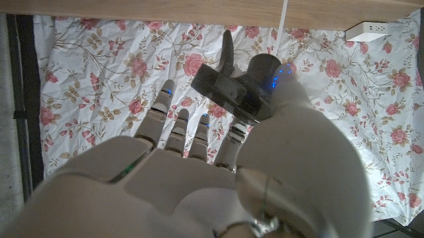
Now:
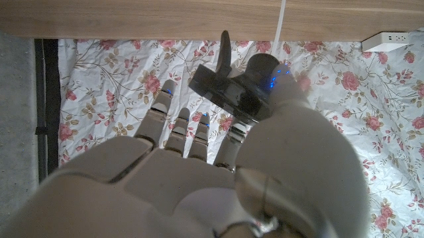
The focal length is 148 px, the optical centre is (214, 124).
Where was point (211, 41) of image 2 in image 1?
[199, 24]
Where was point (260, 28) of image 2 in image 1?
[248, 12]
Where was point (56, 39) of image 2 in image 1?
[31, 16]
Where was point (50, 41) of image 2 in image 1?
[24, 17]
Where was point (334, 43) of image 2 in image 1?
[320, 32]
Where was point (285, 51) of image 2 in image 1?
[273, 37]
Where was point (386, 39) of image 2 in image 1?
[367, 29]
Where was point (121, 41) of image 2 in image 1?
[104, 20]
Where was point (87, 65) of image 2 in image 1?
[68, 45]
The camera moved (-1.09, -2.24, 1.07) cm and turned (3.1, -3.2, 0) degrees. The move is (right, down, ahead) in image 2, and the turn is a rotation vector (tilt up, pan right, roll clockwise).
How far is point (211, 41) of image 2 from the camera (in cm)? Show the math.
Same point in image 1: (199, 24)
Lens distortion: small, but non-square pixels can throw off triangulation
Depth ~ 55.8 cm
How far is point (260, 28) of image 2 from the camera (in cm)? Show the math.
Same point in image 1: (248, 12)
Lens distortion: small, but non-square pixels can throw off triangulation
Depth ~ 50.9 cm
